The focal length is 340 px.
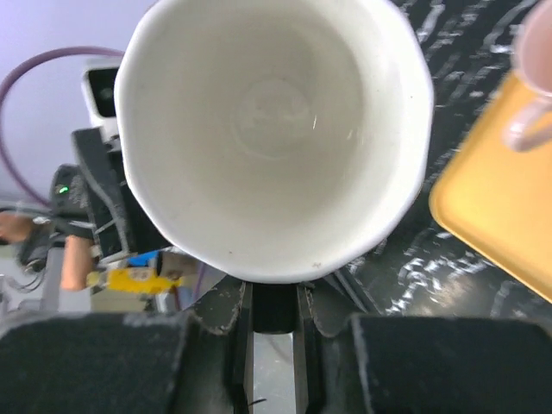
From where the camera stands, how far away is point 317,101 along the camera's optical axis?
11.1cm

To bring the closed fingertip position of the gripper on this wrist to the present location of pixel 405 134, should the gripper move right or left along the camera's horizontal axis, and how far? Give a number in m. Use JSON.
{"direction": "right", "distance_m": 0.034}

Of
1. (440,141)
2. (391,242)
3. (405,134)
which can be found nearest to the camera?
(405,134)

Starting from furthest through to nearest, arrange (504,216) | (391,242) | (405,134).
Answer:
(391,242) → (504,216) → (405,134)

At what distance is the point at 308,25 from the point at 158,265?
0.822 meters

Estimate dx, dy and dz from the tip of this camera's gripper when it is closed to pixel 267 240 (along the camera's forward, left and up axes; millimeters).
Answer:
(-47, 2, 11)

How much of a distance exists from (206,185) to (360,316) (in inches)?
3.12

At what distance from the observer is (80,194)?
1.024 ft

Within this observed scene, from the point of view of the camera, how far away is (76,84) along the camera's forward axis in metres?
0.595

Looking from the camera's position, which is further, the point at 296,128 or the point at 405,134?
the point at 296,128

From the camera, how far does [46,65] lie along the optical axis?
559mm

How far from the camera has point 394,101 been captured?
8.7 cm

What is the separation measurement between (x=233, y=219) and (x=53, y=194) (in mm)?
278

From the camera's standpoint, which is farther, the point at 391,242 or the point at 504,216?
the point at 391,242

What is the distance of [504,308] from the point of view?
309 millimetres

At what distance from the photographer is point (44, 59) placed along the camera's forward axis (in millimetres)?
554

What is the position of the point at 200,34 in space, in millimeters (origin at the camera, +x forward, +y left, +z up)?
(87, 20, 46)

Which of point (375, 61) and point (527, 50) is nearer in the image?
point (375, 61)

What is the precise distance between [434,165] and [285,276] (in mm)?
346

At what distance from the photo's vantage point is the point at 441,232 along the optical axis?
0.367 meters

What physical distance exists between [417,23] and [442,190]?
0.753ft

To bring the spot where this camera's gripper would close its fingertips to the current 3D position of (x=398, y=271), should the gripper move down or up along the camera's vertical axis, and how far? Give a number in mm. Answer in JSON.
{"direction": "down", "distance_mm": 53}

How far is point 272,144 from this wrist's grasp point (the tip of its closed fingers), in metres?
0.053

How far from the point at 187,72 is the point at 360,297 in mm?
400

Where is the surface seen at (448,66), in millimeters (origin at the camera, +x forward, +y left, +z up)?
(389, -197, 168)

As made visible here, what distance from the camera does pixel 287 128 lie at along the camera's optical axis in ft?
0.382

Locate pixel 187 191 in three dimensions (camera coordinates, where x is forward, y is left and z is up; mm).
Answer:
(100, 27, 6)
